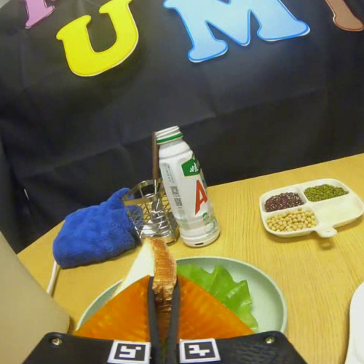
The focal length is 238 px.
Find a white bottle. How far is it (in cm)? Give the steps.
Location: (189, 189)
Endpoints: (167, 196), (205, 184)
Apparent span = sqrt((205 - 167)**2 + (196 - 184)**2) = 40 px
True span ~ 5.9 cm
Depth = focal length * true span / apparent span = 238 * 5.9 / 40 = 35.1 cm
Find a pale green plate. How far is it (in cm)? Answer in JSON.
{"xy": [272, 301], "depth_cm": 17.8}
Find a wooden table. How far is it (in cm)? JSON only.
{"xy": [347, 254], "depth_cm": 20.9}
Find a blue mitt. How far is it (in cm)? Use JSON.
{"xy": [95, 233], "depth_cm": 41.3}
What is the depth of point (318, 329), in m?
0.137
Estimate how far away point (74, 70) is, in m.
0.687
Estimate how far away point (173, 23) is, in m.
0.535
